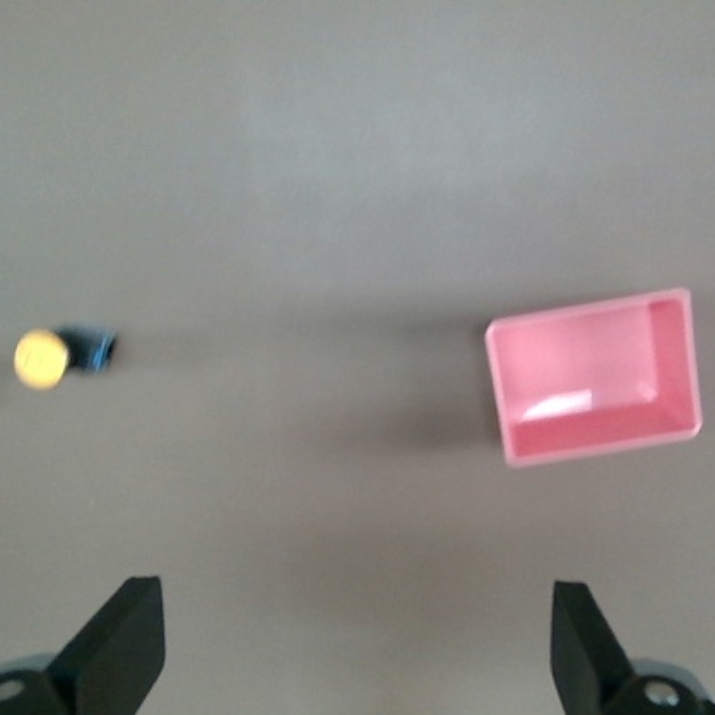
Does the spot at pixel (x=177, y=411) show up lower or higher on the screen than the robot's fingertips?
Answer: higher
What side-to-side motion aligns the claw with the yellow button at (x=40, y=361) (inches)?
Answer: left 10.2
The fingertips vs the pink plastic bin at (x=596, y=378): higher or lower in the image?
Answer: lower
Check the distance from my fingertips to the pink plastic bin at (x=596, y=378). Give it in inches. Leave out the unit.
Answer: 16.5
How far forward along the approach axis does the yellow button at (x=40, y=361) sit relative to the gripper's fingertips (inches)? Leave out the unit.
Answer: 13.0
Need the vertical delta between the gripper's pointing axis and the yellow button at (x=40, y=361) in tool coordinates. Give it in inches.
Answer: up 0.7
